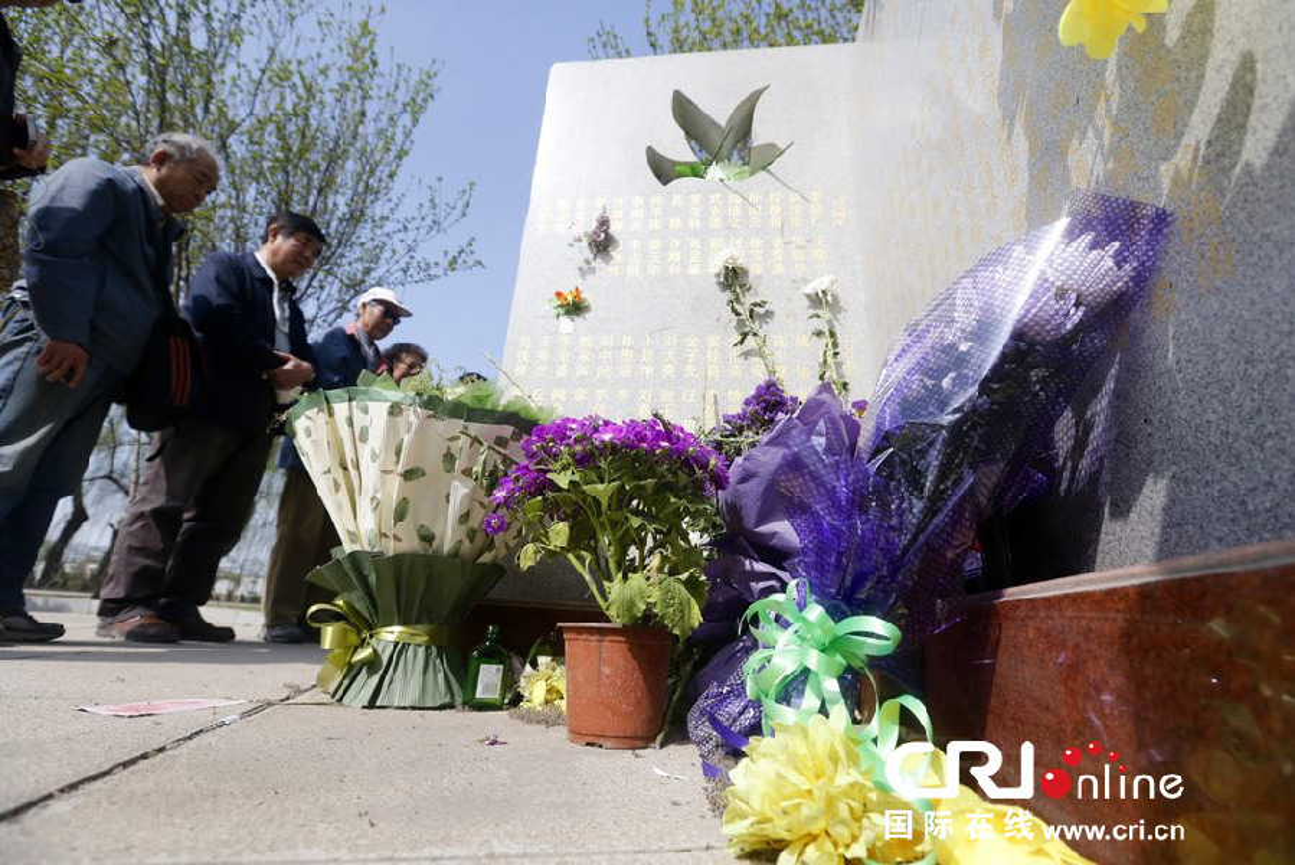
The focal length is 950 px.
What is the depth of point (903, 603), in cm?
111.3
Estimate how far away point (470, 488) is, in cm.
158.5
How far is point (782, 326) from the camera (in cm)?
221.3
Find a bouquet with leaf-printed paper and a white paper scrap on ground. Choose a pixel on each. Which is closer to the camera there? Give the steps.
Bouquet with leaf-printed paper: at (404, 532), depth ≈ 155.7 cm
White paper scrap on ground: at (159, 707), depth ≈ 132.1 cm
Compare the depths: 132.1 < 155.7
Answer: white paper scrap on ground
